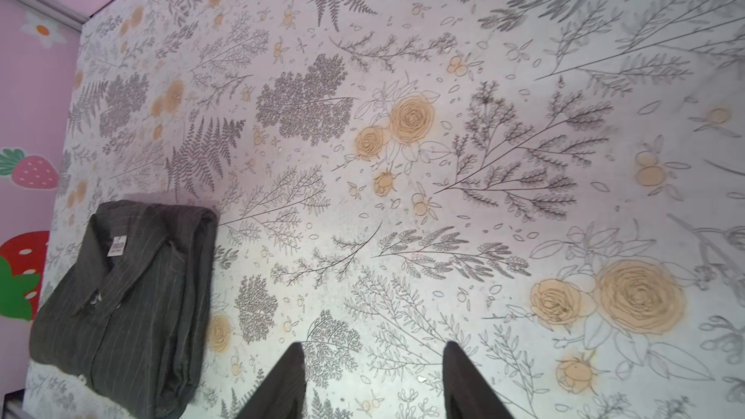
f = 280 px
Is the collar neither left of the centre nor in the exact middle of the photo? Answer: No
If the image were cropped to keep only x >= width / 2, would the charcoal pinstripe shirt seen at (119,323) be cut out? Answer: Yes
